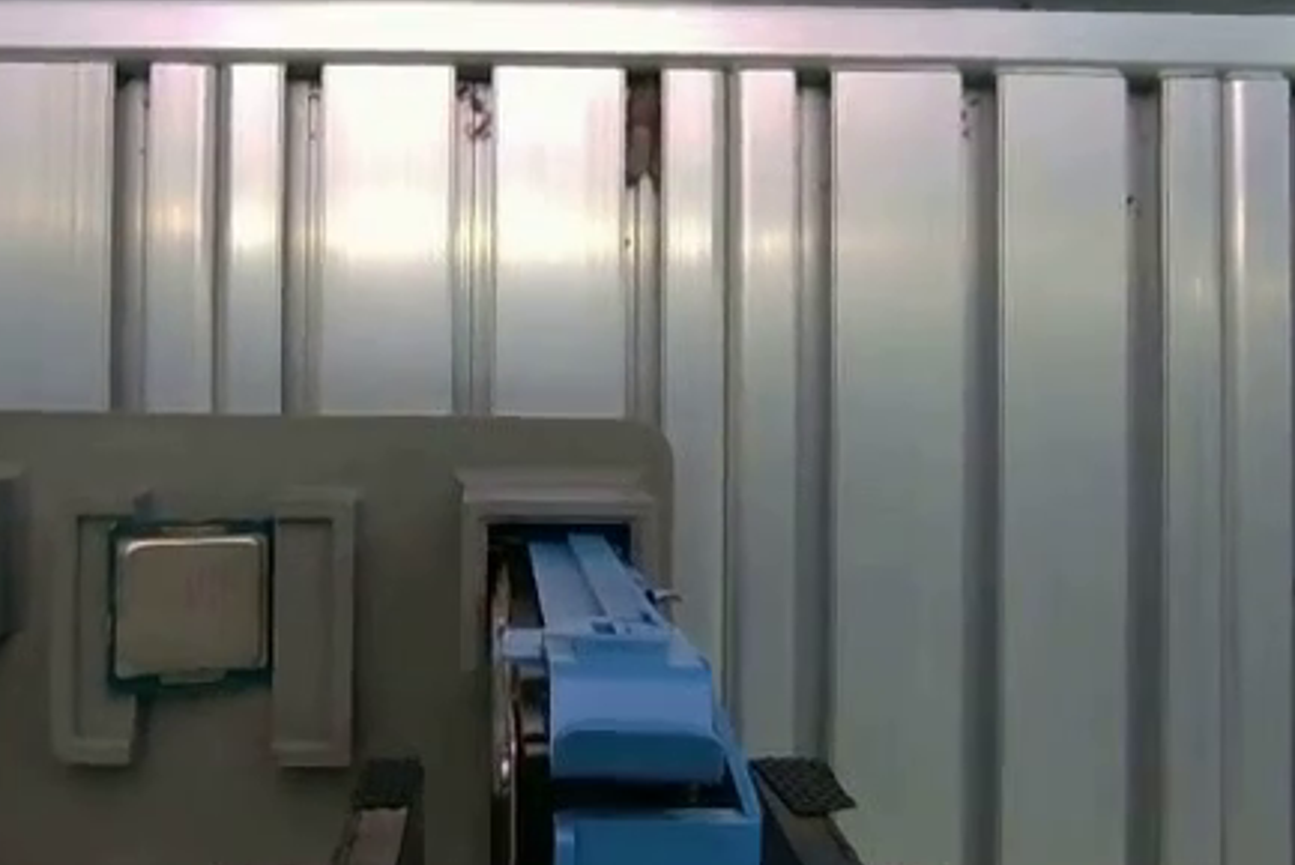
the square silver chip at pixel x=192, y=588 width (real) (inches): 1.3
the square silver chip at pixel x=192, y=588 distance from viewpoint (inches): 10.1
